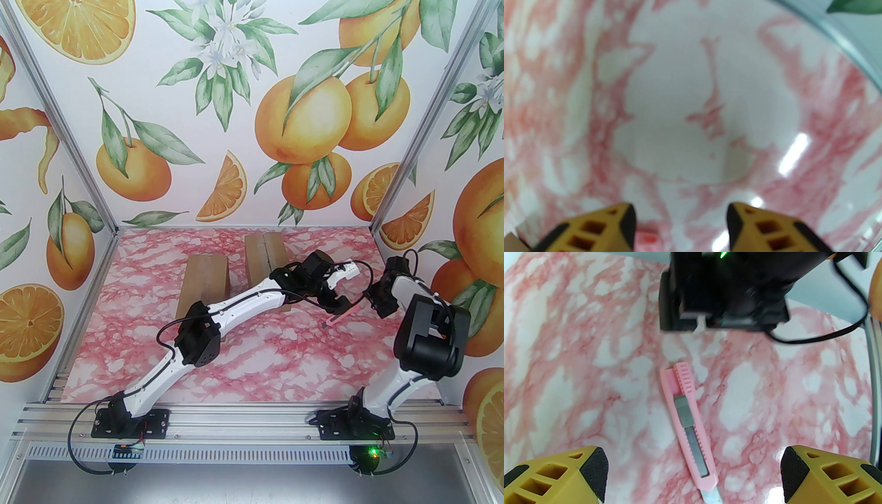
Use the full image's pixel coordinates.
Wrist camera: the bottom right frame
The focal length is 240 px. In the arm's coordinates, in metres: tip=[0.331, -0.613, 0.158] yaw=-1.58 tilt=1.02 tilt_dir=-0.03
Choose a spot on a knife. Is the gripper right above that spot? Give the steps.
Knife: at (691, 434)
Where the gripper would land: (675, 465)
Gap right in the image ≈ 0.016 m
Gap up in the image ≈ 0.033 m
Image right, in the arm's axes = (cos(yaw), sin(yaw)) = (cos(-1.58), sin(-1.58)) = (-0.009, -1.000)
Image up, in the arm's axes = (-sin(yaw), cos(yaw)) = (1.000, -0.009)
Move = gap right * image right + gap up * image up = 0.016 * (-0.009, -1.000) + 0.033 * (1.000, -0.009) = (0.033, -0.016) m
Goal = tip + move = (0.331, -0.613) + (0.033, -0.016) = (0.364, -0.629) m
Distance to move = sqrt(0.033^2 + (-0.016)^2) = 0.037 m
Lined up (within 0.02 m)? 0.037 >= 0.02, so no
